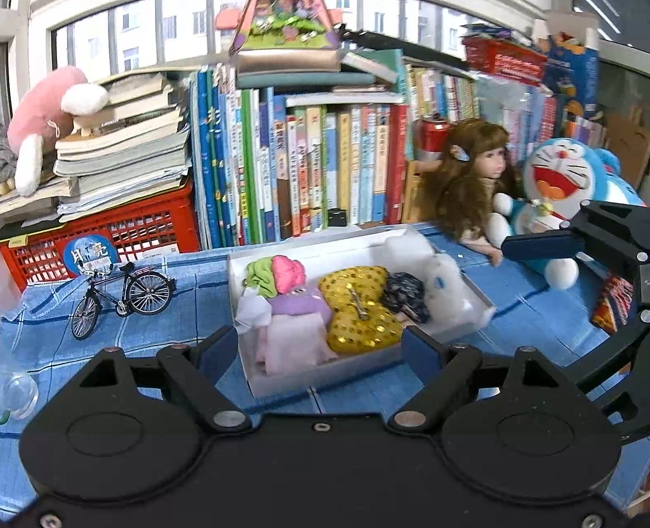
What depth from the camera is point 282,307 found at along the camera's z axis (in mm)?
334

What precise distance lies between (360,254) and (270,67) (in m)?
0.316

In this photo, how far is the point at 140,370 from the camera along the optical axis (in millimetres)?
79

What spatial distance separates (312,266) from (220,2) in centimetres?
60.9

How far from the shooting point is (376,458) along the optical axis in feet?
0.160

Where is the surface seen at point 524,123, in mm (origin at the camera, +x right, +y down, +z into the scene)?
(480, -332, 566)

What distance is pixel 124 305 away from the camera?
1.159ft

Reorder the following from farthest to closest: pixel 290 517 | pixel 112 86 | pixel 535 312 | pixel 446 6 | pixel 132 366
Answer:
pixel 446 6 > pixel 535 312 > pixel 112 86 > pixel 132 366 > pixel 290 517

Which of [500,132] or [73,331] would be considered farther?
[500,132]

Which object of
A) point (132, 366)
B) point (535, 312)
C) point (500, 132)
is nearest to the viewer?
point (132, 366)

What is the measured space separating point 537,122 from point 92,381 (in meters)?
0.878

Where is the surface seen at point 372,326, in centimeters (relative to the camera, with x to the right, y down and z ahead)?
(5.0, 6.5, 31.3)

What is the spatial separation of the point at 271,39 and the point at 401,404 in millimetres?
535

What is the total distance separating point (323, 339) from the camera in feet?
0.955

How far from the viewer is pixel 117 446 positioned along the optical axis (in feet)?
0.140

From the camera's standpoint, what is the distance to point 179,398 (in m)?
0.072

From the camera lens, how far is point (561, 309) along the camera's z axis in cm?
36.4

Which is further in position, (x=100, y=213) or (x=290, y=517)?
(x=100, y=213)

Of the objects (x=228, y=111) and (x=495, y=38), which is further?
(x=495, y=38)

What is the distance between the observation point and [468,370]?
0.080 meters

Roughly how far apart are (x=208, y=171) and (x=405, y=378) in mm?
366

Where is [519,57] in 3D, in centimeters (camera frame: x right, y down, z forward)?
(45.0, -46.8, 48.0)

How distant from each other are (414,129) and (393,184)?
4.48 inches
